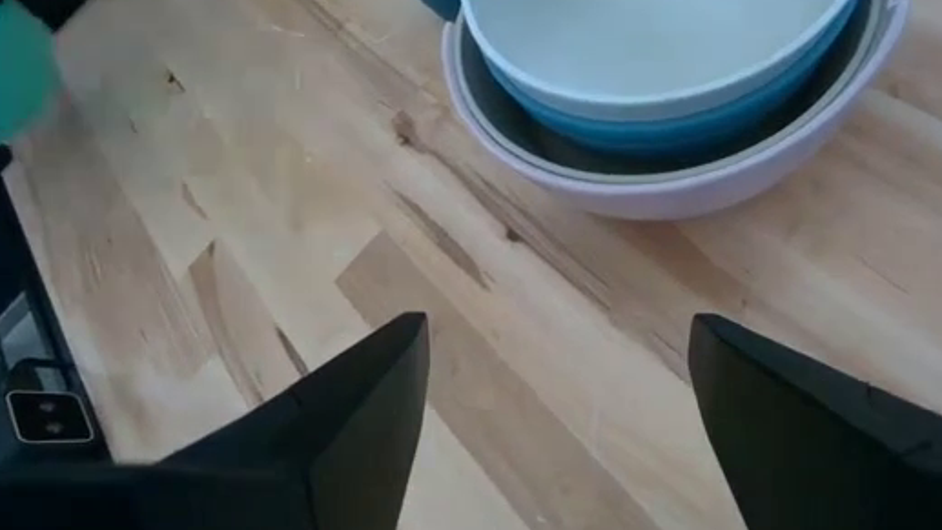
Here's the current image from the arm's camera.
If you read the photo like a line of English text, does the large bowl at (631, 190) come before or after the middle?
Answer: after
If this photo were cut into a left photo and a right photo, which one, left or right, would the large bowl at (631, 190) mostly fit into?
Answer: right
